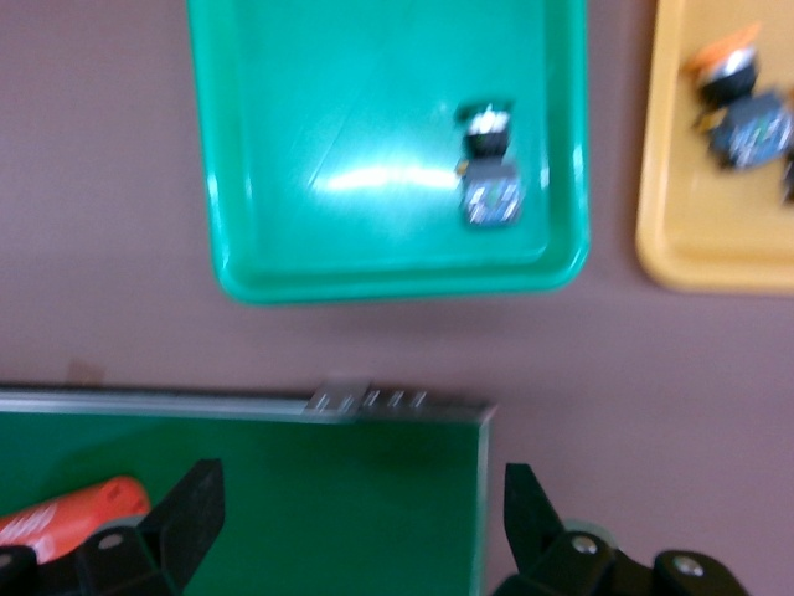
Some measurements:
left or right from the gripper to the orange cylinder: Left
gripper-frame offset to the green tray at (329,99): 4 centimeters to the left, 18 centimeters up and 19 centimeters forward
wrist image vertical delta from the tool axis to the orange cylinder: 9 centimeters down
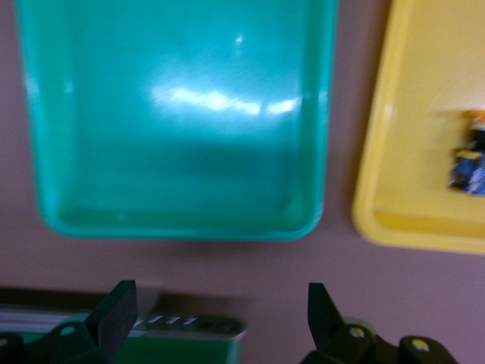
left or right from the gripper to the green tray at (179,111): Left
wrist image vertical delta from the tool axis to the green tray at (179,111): 11 centimeters up
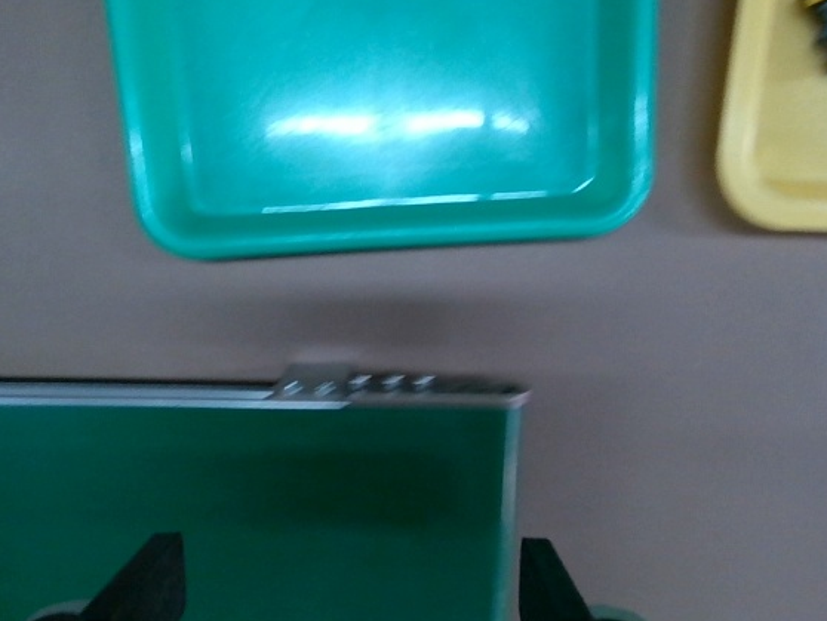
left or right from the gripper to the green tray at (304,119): Left
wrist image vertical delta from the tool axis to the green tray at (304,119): 16 centimeters up
